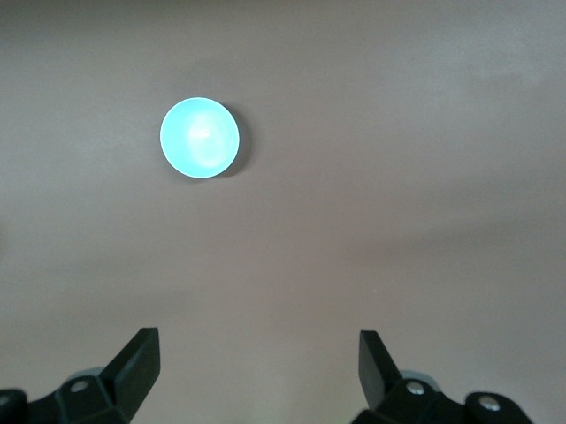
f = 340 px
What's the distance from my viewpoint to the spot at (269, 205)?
57.6 cm.
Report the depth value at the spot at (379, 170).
56.0 cm.
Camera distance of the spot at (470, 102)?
53.5 cm.
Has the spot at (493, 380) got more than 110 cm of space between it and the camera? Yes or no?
No.
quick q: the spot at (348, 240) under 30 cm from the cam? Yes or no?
No.
